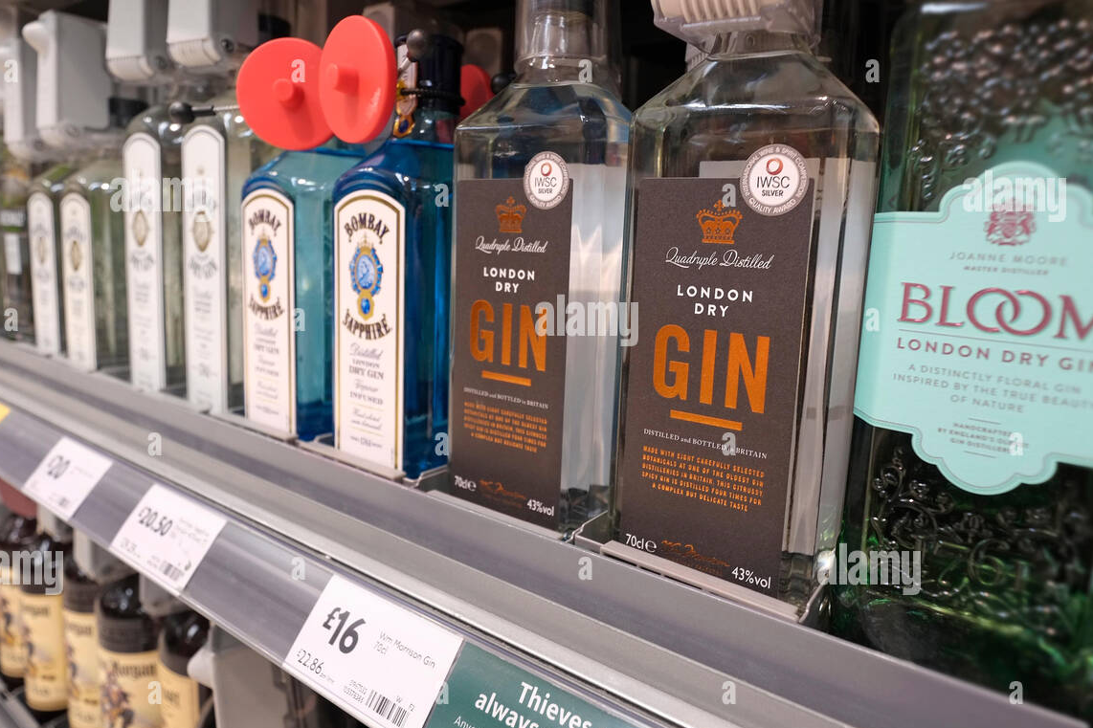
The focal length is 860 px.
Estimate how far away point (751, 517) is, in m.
0.373
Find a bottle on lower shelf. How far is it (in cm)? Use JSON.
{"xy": [126, 662], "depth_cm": 68.6}
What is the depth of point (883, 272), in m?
0.341
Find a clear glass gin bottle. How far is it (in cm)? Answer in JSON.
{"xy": [156, 240], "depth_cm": 62.5}
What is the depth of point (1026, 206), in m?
0.309
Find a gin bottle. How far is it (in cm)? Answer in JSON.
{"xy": [396, 263], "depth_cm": 47.9}
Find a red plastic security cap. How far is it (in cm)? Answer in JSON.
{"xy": [358, 80], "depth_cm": 47.8}
